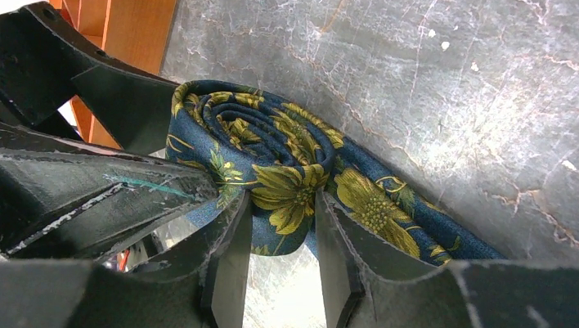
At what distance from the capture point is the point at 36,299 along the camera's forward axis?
3.2cm

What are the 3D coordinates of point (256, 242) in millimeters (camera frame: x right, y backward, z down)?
(-14, -155, 34)

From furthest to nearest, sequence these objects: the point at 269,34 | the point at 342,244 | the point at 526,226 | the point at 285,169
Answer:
the point at 269,34 → the point at 285,169 → the point at 526,226 → the point at 342,244

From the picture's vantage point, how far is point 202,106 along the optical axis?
6.32 inches

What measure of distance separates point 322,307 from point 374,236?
0.103 metres

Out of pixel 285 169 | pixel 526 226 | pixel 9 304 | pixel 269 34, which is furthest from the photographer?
pixel 269 34

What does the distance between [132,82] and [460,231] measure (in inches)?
7.04

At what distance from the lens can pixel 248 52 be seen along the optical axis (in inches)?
8.43

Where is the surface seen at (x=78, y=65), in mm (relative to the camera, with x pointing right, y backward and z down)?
(-116, -192, -54)

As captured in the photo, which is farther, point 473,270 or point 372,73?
point 372,73

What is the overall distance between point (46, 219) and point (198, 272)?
0.341ft

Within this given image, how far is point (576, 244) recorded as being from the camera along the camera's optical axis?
0.102m

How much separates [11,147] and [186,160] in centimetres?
6.1

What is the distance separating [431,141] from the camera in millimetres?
132

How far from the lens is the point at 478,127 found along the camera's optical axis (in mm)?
119

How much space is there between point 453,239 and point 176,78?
247 mm

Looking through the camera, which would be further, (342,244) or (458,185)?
(458,185)

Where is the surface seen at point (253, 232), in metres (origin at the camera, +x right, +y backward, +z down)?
(-0.016, -0.152, 0.029)

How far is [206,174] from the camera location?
0.468 feet

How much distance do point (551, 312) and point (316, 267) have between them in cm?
15.8

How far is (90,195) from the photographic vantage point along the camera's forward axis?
13.5 cm

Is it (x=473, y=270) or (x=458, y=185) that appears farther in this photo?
(x=458, y=185)

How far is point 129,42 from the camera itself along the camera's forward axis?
28.5 cm
